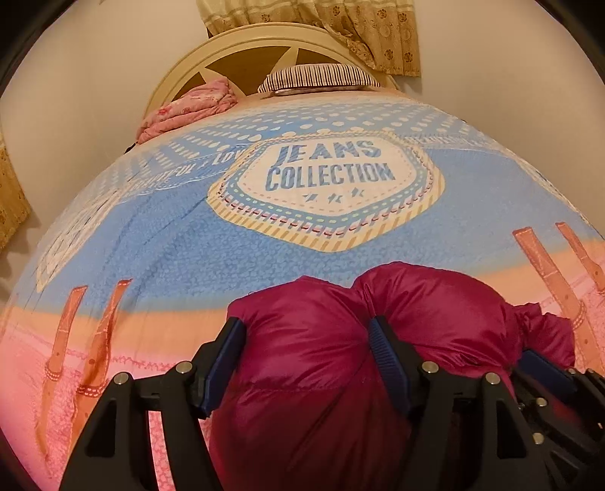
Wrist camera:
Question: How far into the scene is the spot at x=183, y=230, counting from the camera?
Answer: 247 mm, roughly.

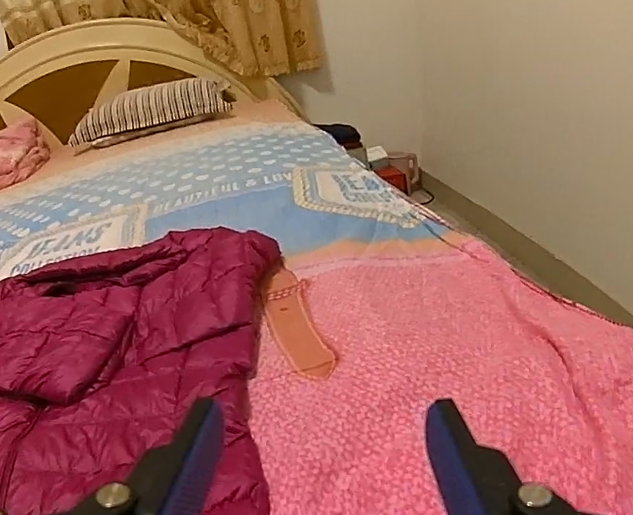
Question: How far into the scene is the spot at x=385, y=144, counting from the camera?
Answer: 2207 mm, roughly.

